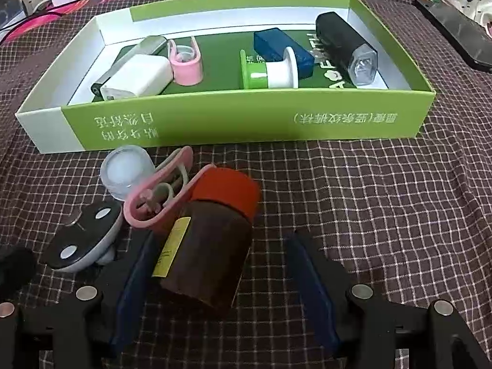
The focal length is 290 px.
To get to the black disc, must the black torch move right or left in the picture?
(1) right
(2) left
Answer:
(2) left
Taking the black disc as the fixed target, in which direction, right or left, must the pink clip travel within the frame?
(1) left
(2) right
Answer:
(1) left
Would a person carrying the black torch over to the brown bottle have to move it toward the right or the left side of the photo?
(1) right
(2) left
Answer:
(2) left
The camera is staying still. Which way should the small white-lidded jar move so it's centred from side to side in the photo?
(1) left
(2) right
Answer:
(2) right
